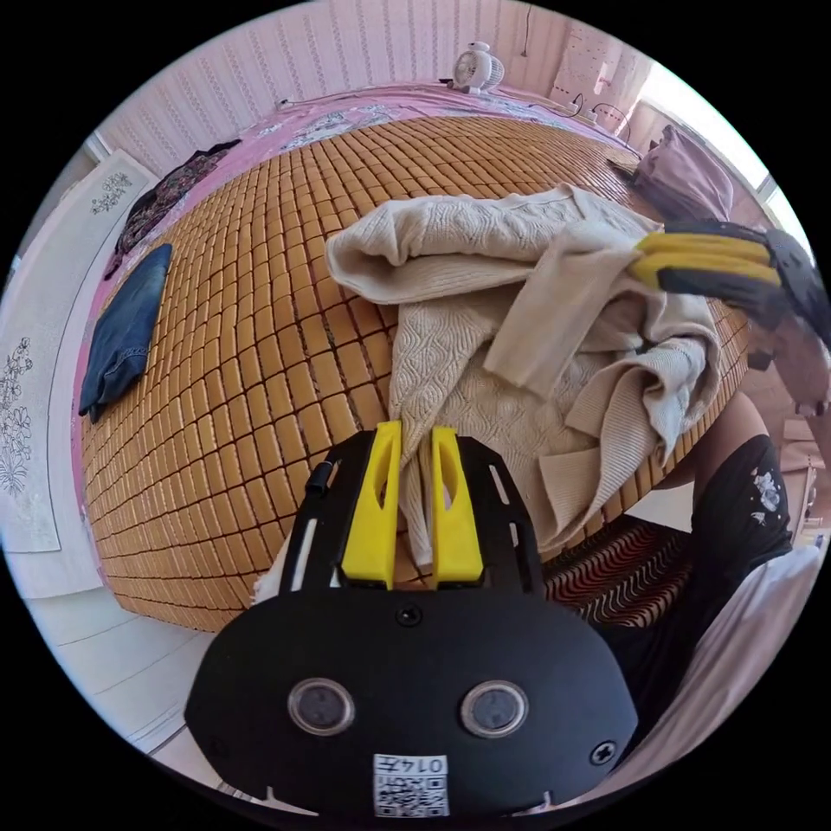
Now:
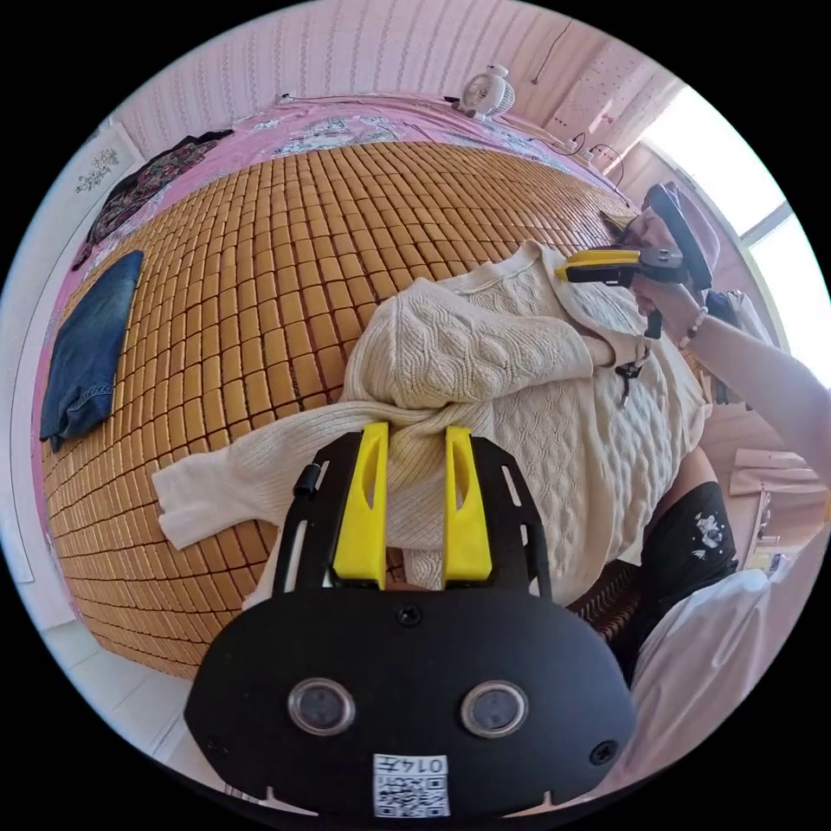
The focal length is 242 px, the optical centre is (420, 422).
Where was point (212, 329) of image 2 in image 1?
[231, 286]
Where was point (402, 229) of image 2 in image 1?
[396, 184]
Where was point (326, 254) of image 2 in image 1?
[327, 213]
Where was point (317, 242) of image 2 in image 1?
[319, 206]
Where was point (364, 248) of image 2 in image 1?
[362, 203]
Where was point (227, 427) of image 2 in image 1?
[237, 357]
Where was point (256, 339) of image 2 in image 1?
[266, 285]
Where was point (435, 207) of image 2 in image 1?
[429, 164]
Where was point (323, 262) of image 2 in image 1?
[324, 219]
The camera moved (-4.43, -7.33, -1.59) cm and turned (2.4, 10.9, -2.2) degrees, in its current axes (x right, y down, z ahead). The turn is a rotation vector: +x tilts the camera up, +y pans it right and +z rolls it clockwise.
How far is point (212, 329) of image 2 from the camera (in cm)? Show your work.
In image 1: (231, 286)
Lens distortion: too large to triangulate
Depth ≈ 20.0 cm
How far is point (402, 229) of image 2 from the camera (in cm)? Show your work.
In image 1: (396, 184)
Lens distortion: too large to triangulate
Depth ≈ 26.9 cm
